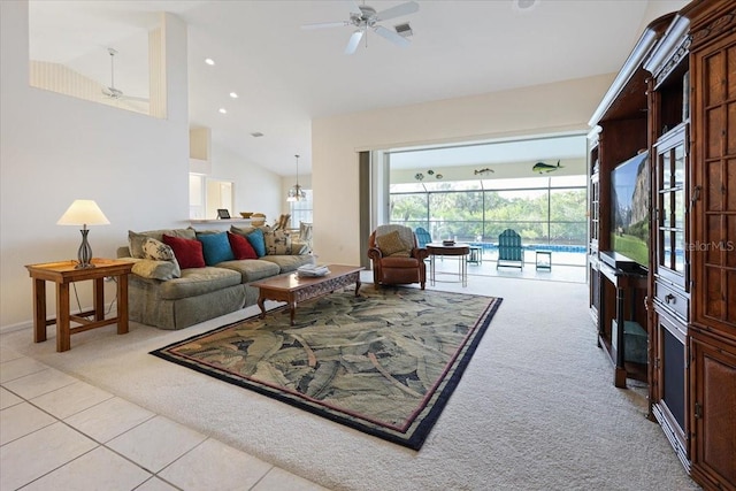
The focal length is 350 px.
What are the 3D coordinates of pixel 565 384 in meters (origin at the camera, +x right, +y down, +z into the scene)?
(1.30, 0.92, 2.29)

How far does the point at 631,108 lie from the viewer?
263 centimetres

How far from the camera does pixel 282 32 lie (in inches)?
191

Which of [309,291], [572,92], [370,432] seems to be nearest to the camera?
[370,432]

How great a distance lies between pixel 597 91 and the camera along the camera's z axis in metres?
5.04

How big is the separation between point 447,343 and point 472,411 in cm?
103

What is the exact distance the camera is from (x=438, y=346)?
2.94 m

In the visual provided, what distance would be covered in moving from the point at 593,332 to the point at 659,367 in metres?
1.55

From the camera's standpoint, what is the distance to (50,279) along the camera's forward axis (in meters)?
2.94

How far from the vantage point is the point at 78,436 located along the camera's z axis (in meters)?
1.80

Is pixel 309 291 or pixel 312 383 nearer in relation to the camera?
pixel 312 383

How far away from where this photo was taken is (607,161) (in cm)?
303

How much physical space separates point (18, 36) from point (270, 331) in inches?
151

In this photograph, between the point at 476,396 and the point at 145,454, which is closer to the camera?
the point at 145,454

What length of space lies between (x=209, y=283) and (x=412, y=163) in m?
7.56

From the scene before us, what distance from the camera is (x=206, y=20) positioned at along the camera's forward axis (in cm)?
485

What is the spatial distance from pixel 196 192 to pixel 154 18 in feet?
18.1

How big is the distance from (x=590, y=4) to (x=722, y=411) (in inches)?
167

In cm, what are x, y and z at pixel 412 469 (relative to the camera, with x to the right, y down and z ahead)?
(19, 99, 153)

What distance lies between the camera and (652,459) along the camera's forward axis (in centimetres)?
159

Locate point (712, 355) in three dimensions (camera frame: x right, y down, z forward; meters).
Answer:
(1.36, 0.43, 1.37)

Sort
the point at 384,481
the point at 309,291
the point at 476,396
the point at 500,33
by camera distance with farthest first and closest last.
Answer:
the point at 500,33, the point at 309,291, the point at 476,396, the point at 384,481

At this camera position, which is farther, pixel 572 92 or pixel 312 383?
pixel 572 92
